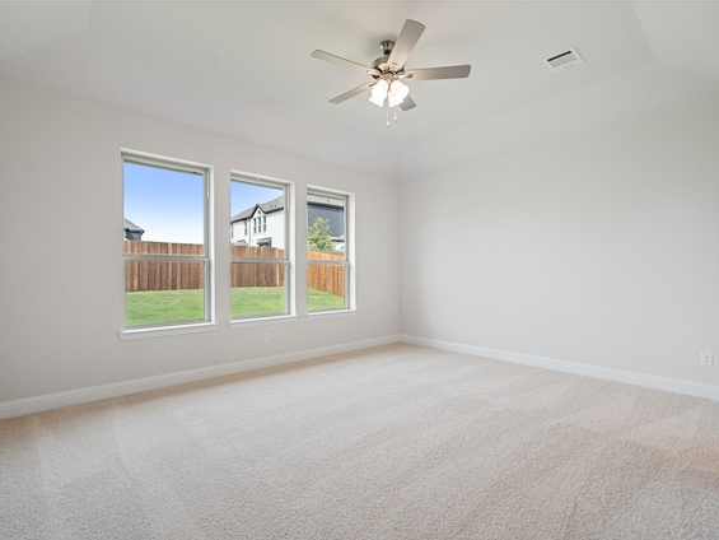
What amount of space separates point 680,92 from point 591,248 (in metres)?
1.59

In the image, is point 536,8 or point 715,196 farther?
point 715,196

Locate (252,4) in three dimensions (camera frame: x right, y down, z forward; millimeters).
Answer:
(-710, -1766, 2562)

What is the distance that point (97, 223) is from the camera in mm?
3456

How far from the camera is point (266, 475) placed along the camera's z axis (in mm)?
2170

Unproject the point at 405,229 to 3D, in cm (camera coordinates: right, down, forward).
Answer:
(73, -64, 607)

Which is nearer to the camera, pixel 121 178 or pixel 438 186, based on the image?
pixel 121 178

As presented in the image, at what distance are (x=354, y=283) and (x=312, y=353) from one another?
1.20 m

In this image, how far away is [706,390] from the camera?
3396 millimetres

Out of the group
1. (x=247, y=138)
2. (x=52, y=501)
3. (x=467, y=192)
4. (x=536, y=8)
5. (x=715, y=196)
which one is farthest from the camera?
(x=467, y=192)

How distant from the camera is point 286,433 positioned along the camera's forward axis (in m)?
2.73

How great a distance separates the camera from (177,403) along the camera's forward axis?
3.35 metres

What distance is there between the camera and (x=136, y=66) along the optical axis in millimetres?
3189

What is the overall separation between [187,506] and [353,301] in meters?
3.86

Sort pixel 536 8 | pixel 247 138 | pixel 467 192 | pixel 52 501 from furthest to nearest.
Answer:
pixel 467 192 > pixel 247 138 > pixel 536 8 > pixel 52 501

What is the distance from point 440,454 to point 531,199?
3.39 metres

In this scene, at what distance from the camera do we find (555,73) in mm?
3335

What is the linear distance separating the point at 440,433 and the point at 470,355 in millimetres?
2570

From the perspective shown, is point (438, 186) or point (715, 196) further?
point (438, 186)

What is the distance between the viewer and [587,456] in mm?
2352

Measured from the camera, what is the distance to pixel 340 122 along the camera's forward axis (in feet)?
14.7

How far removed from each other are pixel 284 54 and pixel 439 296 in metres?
3.74

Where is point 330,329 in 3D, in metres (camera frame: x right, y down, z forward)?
(-0.40, 0.81, 5.24)
